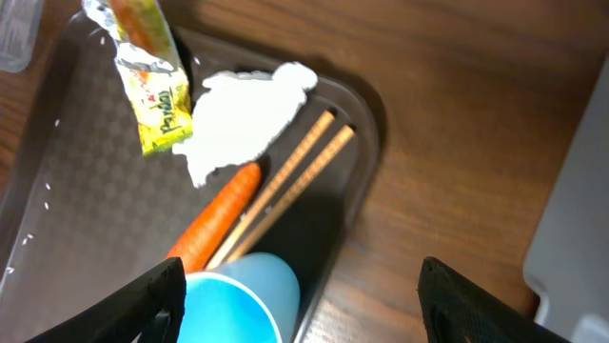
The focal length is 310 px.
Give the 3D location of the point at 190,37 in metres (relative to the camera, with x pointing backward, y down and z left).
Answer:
(-0.253, -0.109, 0.091)

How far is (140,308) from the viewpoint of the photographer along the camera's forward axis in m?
0.072

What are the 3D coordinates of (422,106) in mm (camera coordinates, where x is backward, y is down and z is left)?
(-216, -45, -85)

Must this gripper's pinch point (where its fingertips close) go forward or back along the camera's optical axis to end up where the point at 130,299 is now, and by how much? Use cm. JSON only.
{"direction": "back", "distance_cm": 2.6}

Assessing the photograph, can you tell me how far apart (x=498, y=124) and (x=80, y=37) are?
0.353 metres

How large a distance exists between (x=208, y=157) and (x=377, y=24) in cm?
15.8

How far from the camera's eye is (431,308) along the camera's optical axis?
8.5cm

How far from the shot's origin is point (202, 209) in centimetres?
25.0

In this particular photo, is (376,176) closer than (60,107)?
Yes

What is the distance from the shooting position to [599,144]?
171mm

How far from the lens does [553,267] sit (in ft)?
0.564

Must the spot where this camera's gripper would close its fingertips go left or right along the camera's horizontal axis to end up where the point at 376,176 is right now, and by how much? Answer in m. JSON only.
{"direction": "right", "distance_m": 0.054}

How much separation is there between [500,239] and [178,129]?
0.247 meters

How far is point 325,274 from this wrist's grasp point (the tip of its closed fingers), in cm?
14.0

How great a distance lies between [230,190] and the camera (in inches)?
8.87

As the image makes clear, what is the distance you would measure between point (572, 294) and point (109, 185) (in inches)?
13.00

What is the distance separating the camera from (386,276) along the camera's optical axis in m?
0.220

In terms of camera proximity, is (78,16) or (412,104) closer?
(412,104)

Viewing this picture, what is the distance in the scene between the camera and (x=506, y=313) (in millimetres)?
63

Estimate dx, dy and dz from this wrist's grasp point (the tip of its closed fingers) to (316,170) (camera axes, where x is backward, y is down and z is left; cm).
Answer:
(-13.0, -3.5, -1.1)

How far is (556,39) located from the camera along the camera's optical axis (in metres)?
0.198

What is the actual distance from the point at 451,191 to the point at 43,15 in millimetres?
395

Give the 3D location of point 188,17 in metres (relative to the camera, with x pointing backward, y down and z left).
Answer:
(-0.260, -0.129, 0.095)

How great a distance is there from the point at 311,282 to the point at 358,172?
0.287 feet

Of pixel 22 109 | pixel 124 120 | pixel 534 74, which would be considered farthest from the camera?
pixel 22 109

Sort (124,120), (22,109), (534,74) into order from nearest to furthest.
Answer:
(534,74) → (124,120) → (22,109)

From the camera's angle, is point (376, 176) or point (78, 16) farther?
point (78, 16)
